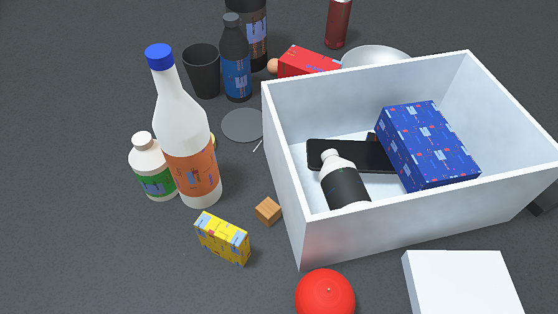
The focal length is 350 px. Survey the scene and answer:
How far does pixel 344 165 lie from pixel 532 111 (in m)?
0.520

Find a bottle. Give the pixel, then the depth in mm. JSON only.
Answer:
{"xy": [151, 167], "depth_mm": 552}

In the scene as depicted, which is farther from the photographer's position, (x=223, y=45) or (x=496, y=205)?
(x=223, y=45)

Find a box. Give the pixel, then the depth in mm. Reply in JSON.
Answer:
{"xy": [423, 147], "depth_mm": 570}

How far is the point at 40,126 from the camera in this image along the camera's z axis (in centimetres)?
73.5

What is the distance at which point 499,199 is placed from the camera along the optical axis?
1.682 ft

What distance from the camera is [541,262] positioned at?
0.564m

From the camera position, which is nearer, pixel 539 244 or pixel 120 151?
pixel 539 244

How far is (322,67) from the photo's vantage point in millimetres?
745

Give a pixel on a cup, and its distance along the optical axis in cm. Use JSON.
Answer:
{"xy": [203, 73], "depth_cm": 71.9}

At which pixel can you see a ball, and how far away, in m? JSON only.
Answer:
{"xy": [273, 66], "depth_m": 0.814}

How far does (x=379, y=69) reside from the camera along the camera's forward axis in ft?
1.975

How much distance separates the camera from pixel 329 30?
0.866 metres

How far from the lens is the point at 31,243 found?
0.577 m

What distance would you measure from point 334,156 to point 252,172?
0.548ft

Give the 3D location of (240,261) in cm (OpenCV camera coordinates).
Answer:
(-5.8, 15.8, 53.2)

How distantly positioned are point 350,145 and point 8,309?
0.600m

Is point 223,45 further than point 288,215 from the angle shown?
Yes

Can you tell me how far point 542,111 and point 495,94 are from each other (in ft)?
0.984

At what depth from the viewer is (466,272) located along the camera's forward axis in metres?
0.520

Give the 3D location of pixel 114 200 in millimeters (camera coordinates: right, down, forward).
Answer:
(-294, 78, 628)
